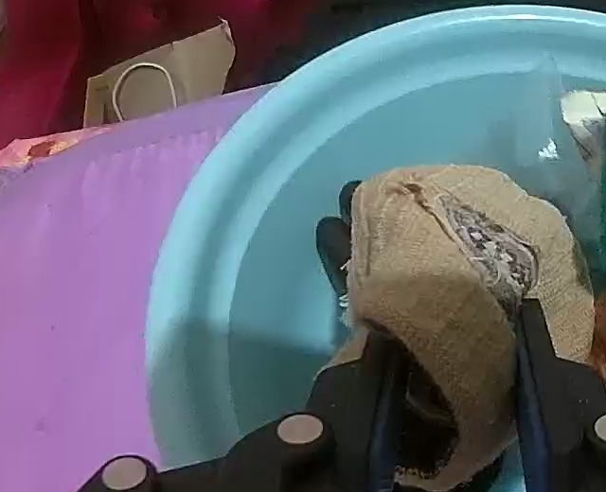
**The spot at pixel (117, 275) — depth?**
12.1 inches

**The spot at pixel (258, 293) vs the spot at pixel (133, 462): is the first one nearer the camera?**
No

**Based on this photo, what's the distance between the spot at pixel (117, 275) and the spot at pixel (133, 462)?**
9.4 inches

